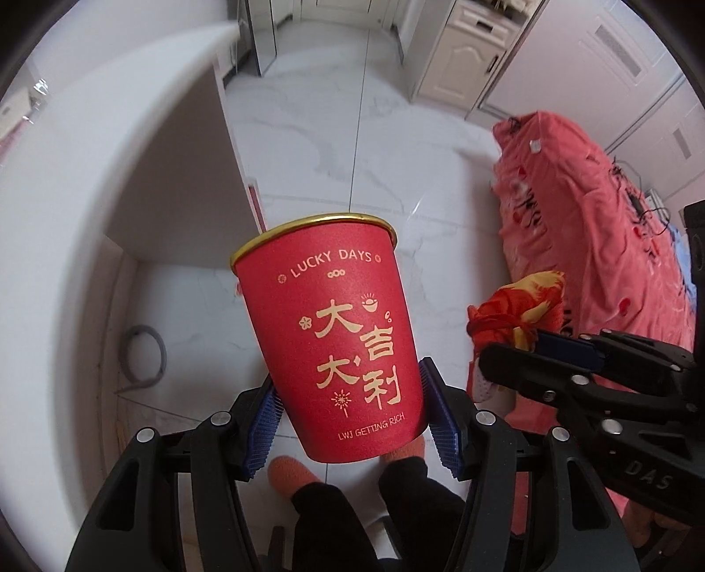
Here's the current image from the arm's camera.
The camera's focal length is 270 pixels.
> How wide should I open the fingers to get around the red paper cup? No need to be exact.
~2 in
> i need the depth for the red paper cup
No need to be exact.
~3 in
